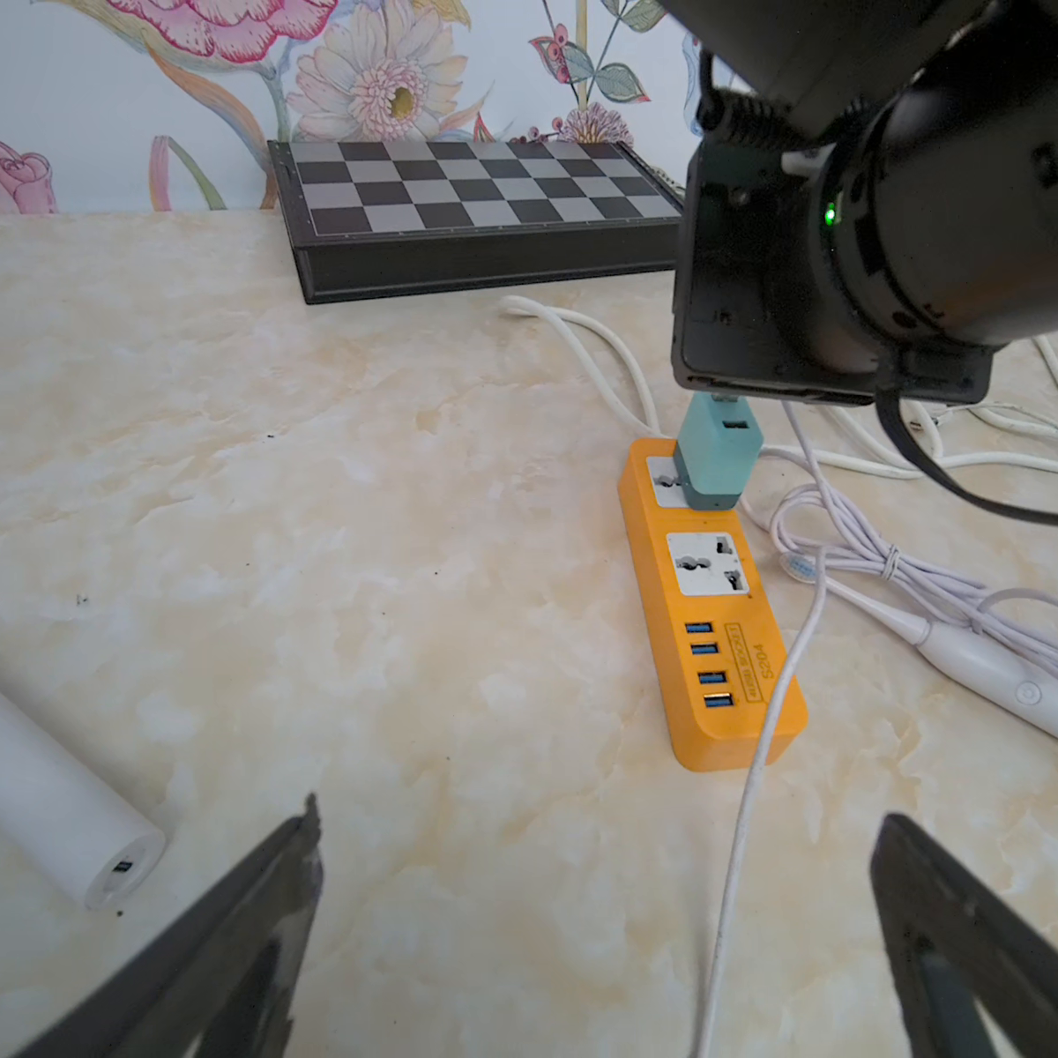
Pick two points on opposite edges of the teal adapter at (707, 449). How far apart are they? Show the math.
Actual size: about 4.0 cm
Edge pixels: (678, 440), (753, 465)
Size in pixels = sqrt((753 - 678)^2 + (465 - 440)^2) = 79 px
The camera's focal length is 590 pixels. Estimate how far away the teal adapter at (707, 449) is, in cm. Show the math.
Depth = focal length * actual size / size in pixels = 590 * 4.0 / 79 = 29.9 cm
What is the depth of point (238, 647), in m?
0.248
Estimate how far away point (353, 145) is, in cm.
48.0
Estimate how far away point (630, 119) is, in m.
0.572
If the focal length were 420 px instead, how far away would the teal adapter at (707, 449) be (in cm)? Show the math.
Depth = focal length * actual size / size in pixels = 420 * 4.0 / 79 = 21.3 cm
